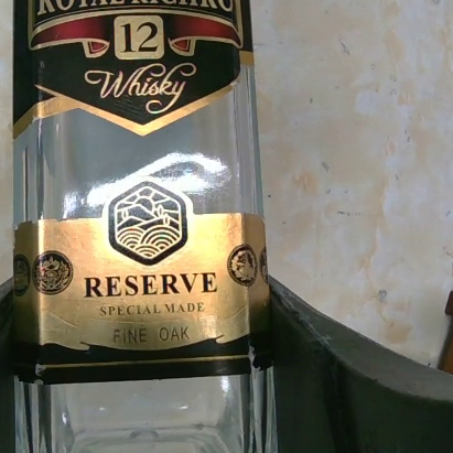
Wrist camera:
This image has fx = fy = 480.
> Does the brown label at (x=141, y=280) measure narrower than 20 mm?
No
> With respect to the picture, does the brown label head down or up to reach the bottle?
Down
